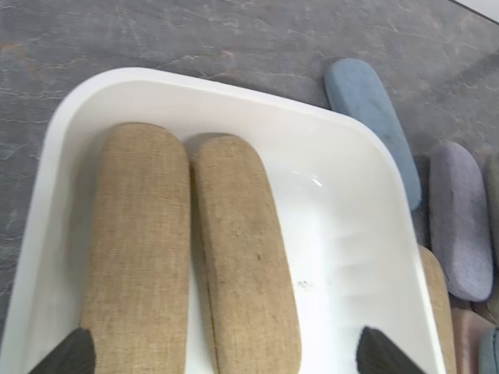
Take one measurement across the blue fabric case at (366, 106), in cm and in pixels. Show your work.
Actual size ≈ 12.9 cm
Endpoints: (333, 64), (416, 169)
Apparent size = √((416 − 333)² + (169 − 64)²) = 134 px
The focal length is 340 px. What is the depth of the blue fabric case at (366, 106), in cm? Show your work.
Depth = focal length × actual size / apparent size = 340 × 12.9 / 134 = 32.7 cm
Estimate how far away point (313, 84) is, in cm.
36.5
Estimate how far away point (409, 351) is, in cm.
23.2
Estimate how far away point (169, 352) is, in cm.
18.6
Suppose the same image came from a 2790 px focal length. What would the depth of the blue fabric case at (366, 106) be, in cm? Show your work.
Depth = focal length × actual size / apparent size = 2790 × 12.9 / 134 = 268.6 cm
